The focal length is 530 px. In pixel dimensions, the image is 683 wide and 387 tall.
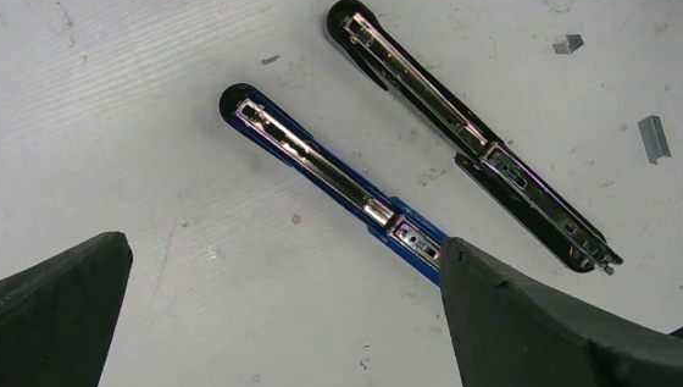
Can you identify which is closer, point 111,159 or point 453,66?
point 111,159

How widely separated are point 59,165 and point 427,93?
0.793 feet

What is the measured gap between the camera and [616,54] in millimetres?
400

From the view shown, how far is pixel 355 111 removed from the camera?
363mm

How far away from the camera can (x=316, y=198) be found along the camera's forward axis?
14.63 inches

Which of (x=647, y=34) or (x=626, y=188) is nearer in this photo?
(x=647, y=34)

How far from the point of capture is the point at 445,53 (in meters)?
0.369

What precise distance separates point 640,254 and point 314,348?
0.278 metres

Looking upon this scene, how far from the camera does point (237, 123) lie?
32.1 centimetres

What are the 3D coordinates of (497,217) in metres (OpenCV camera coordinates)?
(0.117, 0.018, 0.410)

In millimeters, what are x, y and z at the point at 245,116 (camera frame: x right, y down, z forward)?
(-59, -47, 320)

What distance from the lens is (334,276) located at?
0.389 m

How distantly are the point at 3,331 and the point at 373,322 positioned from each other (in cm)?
34.1

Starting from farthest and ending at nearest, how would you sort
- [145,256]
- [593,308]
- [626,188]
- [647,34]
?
[626,188], [647,34], [145,256], [593,308]

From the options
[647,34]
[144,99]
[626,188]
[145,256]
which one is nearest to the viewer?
[144,99]

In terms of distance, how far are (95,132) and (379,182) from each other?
0.194m

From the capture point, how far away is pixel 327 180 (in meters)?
0.345

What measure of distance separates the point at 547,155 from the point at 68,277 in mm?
370

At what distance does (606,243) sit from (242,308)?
0.281 metres

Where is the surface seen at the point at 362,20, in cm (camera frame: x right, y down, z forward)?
(1.3, -10.6, 32.2)

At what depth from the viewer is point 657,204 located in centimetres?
44.1

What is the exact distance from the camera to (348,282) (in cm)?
39.3

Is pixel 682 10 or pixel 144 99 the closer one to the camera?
pixel 144 99
